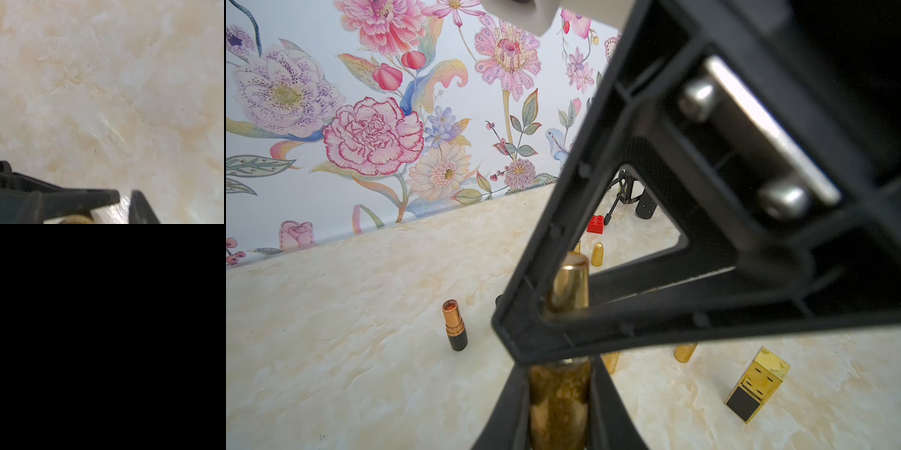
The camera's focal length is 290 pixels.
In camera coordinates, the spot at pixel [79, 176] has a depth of 14 in.
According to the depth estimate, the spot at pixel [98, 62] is 14 in from the camera.
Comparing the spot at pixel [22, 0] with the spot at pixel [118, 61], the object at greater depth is the spot at pixel [22, 0].
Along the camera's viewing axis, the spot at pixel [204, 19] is 12 in out.
